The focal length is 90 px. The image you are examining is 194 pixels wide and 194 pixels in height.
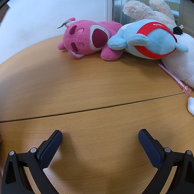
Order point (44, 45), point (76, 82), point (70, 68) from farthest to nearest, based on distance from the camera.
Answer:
point (44, 45)
point (70, 68)
point (76, 82)

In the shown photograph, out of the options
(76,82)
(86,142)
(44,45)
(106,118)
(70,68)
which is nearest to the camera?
(86,142)

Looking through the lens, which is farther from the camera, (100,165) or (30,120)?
(30,120)

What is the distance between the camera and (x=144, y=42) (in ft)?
0.398

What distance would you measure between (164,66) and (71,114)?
0.955ft

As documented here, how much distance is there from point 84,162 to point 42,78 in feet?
0.703

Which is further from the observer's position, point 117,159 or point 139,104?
point 139,104

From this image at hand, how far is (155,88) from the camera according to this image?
16.9cm

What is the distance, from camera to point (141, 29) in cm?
12.0

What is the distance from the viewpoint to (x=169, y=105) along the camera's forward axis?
0.138 m

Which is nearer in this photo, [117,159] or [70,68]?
[117,159]

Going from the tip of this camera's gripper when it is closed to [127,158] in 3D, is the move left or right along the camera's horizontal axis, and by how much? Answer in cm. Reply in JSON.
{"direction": "right", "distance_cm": 3.3}

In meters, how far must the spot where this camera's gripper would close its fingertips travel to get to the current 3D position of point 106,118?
0.017

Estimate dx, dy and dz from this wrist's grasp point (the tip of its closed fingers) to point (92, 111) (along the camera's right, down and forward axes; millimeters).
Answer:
(-13, -24, 14)

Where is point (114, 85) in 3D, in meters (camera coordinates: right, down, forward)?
(0.033, -0.023, 0.174)

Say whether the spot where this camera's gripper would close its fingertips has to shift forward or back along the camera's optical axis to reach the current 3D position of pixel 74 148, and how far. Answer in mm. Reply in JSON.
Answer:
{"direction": "back", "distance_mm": 22}

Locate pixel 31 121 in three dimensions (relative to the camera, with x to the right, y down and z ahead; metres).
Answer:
(-0.118, 0.041, 0.130)

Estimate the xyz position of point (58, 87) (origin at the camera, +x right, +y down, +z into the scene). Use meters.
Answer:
(-0.078, -0.020, 0.176)

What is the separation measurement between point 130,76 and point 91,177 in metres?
0.200

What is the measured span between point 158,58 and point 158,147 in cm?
17.6

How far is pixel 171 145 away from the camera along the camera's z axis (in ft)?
0.297

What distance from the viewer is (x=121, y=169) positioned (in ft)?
0.273

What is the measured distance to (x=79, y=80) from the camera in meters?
0.187

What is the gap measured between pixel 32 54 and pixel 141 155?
0.603m

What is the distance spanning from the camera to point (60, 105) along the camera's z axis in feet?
0.486

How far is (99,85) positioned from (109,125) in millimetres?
82

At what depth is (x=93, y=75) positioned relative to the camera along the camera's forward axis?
19.8cm
